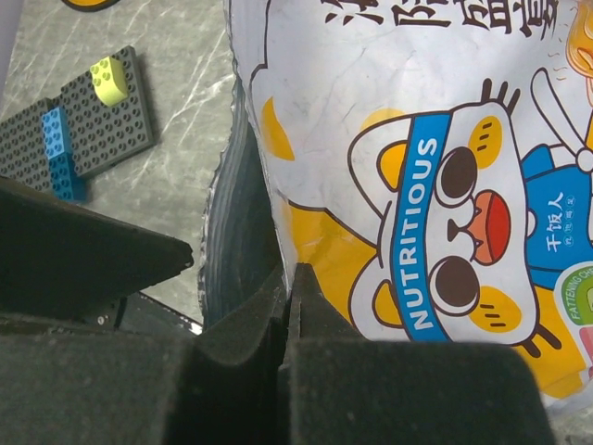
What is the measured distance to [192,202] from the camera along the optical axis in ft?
1.557

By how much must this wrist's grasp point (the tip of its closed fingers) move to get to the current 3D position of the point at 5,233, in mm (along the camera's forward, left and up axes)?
(1, 107, 14)

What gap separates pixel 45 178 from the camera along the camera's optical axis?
54.9 cm

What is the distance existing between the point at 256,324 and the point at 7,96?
2.378 ft

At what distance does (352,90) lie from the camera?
0.156 meters

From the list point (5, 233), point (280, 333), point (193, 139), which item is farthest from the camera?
point (193, 139)

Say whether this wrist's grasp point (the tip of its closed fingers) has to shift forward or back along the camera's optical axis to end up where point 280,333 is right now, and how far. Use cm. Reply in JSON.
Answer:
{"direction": "back", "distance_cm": 6.4}

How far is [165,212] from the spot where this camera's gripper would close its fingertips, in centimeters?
37.6

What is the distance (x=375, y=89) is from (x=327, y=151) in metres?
0.032

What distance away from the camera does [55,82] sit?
1.906 feet

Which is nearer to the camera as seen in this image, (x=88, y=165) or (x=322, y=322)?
(x=322, y=322)

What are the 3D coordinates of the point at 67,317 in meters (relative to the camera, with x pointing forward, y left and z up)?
(0.167, 0.094, -0.039)

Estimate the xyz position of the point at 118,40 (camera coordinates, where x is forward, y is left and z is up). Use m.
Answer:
(0.532, 0.234, 0.240)

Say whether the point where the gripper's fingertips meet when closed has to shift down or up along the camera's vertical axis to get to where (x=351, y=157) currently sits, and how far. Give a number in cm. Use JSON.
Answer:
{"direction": "up", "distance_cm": 4.3}

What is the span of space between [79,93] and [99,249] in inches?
17.74

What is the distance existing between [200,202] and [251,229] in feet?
1.096

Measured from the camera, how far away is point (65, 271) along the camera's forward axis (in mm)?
162

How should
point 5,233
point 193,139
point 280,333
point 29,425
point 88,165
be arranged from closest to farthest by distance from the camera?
point 29,425, point 280,333, point 5,233, point 193,139, point 88,165

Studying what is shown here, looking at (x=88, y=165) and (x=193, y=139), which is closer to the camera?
(x=193, y=139)

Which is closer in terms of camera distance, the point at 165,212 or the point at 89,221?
the point at 89,221

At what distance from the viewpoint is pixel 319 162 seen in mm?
153

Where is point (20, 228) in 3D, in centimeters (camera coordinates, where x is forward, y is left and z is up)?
(15.2, 10.3, -0.2)

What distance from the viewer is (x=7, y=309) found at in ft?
0.522

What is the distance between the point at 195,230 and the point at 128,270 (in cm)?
30.5

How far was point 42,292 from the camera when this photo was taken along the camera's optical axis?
161 millimetres

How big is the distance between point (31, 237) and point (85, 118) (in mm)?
430

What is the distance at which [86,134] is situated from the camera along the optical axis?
0.522 m
